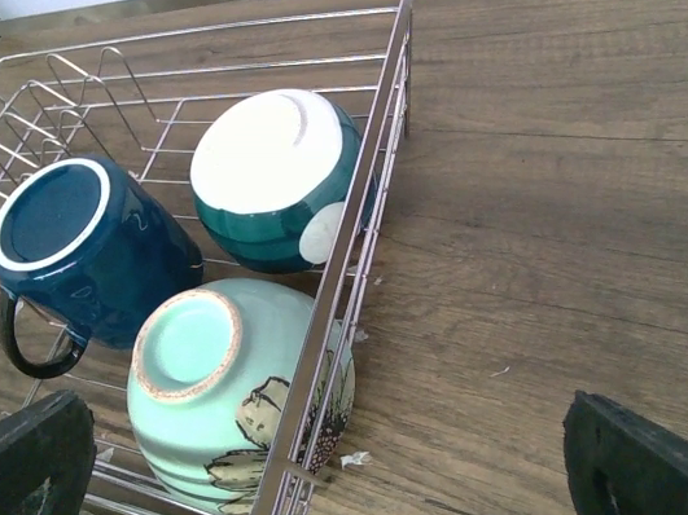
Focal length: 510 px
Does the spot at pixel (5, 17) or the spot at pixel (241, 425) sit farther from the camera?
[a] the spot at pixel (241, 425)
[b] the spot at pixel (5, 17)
b
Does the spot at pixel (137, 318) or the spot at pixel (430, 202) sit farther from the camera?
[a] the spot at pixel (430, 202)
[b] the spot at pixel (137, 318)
a
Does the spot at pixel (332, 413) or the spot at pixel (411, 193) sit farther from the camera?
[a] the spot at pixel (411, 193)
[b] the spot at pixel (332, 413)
a
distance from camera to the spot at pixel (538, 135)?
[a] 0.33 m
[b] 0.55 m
a
